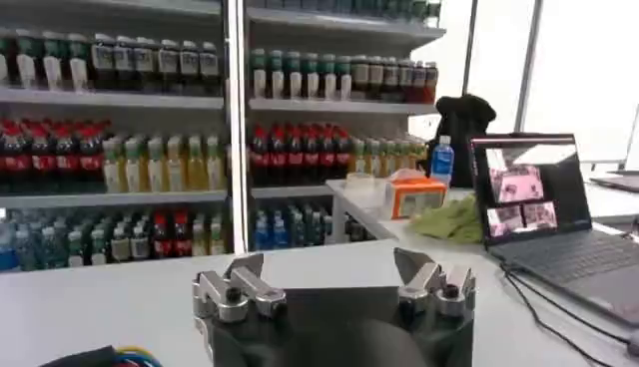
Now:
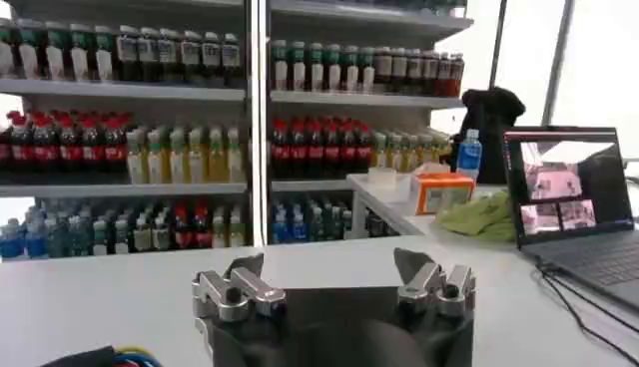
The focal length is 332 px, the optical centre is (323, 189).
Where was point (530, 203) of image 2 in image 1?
[496, 207]
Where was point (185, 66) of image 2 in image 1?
[162, 74]
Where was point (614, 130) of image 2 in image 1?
[572, 136]
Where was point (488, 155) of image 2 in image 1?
[460, 160]
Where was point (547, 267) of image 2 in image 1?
[511, 267]
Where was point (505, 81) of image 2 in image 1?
[477, 88]
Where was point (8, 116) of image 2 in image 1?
out of view
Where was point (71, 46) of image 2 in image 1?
[43, 54]
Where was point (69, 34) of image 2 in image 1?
[42, 42]
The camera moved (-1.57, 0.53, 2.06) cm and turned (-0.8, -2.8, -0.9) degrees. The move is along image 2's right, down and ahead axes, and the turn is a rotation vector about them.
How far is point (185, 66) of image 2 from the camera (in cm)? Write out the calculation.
In image 1: (162, 74)
Lens distortion: small
Without the rotation = (162, 74) rotated by (0.8, 2.8, 0.9) degrees = (183, 69)
Parallax in y = 69 − 66 = 3 px, too small to triangulate
Depth ≈ 122.3 cm
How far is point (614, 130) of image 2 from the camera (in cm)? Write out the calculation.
In image 1: (572, 136)
Lens distortion: small
Without the rotation = (572, 136) rotated by (0.8, 2.8, 0.9) degrees = (600, 133)
Parallax in x = 600 − 614 = -14 px
Pixels from centre = 600 − 323 = 277 px
Depth = (focal length × move right − pixels from centre × move ahead) / parallax = (332 × (-1.57) − 277 × 2.06) / (-14) = (-521.24 − 570.62) / (-14) = -1091.86 / (-14) = 78.0 cm
